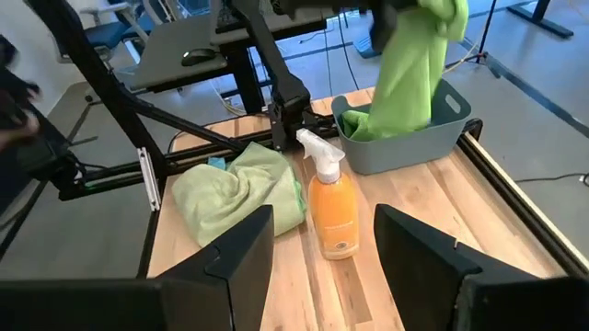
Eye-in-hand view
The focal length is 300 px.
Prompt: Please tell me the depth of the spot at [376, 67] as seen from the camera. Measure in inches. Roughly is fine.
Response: 107 inches

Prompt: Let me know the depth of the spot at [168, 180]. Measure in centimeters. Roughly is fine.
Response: 78 centimeters

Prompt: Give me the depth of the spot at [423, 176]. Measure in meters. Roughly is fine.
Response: 0.66 meters

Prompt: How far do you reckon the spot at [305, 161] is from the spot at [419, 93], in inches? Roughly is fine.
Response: 12 inches

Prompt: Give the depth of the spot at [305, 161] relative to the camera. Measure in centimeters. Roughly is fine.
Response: 75 centimeters

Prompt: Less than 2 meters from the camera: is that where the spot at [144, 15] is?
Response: no

